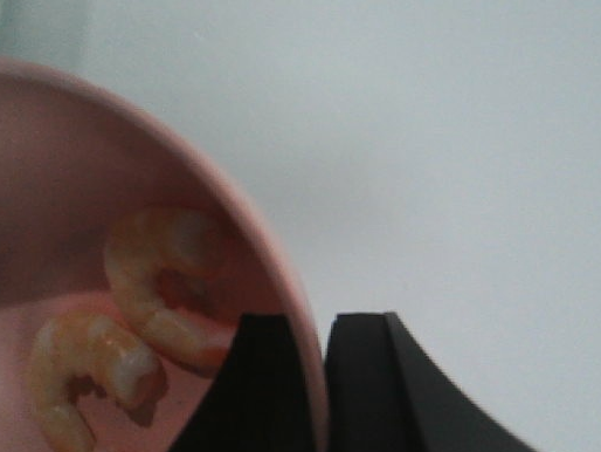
Question: What depth does the camera see the surface at (x=475, y=1) at? Tell me briefly.
Answer: Maybe 251 mm.

Question: Does the camera see the pink bowl @ (x=115, y=169) at a greater distance than the surface at (x=186, y=107)? (yes/no)
Answer: no

Question: Depth reading at the surface at (x=508, y=61)? Tell me briefly.
Answer: Roughly 253 mm.

Question: What is the distance between the camera and the surface at (x=343, y=184)? Tell me briefly.
Answer: Roughly 242 mm.

Question: Find the depth of the surface at (x=430, y=46). Answer in a sentence.
Answer: The surface at (x=430, y=46) sits about 250 mm away.

Question: Any idea how far the surface at (x=343, y=184) is from the pink bowl @ (x=115, y=169)? Answer in a sentence.
Answer: They're about 111 mm apart.

Question: Check whether the distance from the camera to the surface at (x=587, y=285) is below 500 mm. (yes/no)
Answer: yes

